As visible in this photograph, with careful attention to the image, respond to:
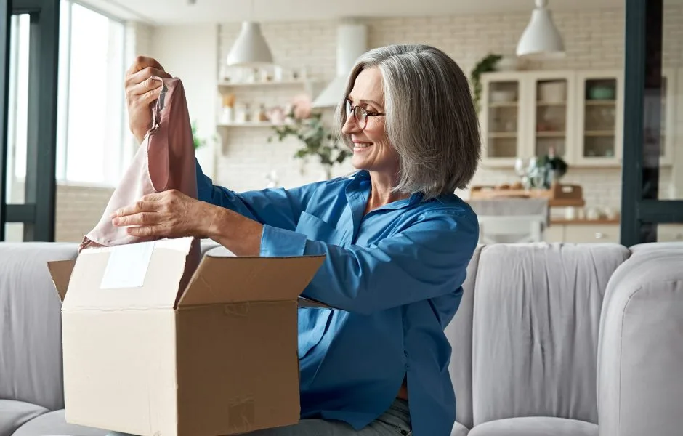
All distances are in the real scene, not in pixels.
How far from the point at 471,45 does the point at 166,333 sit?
769 cm

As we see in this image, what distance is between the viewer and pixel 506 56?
27.0ft

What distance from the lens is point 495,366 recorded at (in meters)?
2.13

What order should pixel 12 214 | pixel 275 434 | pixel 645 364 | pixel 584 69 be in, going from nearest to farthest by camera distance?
1. pixel 275 434
2. pixel 645 364
3. pixel 12 214
4. pixel 584 69

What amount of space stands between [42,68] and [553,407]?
2130mm

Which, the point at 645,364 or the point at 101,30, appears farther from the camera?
the point at 101,30

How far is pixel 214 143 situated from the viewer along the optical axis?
8.91m

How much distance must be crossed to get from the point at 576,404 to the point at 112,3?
23.1ft

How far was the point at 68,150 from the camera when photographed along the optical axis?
7.93 metres

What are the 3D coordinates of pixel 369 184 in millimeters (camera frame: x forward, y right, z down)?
(1650, 56, -66)

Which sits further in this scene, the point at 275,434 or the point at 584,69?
the point at 584,69

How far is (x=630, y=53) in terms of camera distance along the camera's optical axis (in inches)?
98.5

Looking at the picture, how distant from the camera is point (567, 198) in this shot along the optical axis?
609 cm

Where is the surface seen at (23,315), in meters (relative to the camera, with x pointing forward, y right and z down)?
(2.35, -0.91, 0.28)

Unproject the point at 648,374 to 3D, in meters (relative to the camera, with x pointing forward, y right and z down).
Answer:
(1.47, 0.55, 0.28)

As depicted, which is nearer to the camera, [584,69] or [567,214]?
[567,214]

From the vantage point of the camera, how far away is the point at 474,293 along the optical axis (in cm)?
218

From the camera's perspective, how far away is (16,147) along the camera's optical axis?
3043mm

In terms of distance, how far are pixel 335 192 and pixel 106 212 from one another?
0.53 metres

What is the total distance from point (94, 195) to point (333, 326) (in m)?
7.21

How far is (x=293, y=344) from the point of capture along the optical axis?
45.8 inches

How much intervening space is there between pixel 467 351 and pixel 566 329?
0.26 m

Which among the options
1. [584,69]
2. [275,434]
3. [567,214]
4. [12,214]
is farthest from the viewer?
[584,69]
